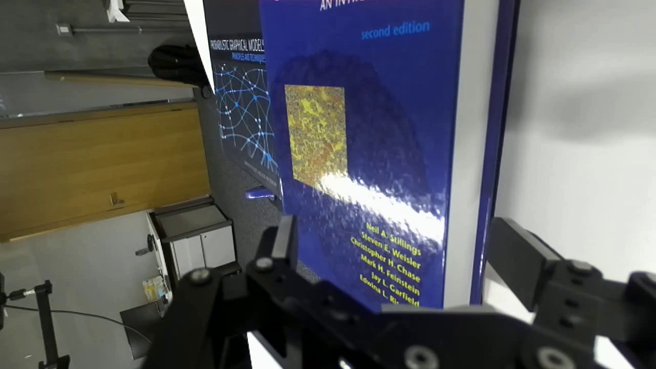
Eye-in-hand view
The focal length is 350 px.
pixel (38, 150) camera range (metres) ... 3.08
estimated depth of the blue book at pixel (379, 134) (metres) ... 0.19
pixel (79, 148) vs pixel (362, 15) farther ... pixel (79, 148)
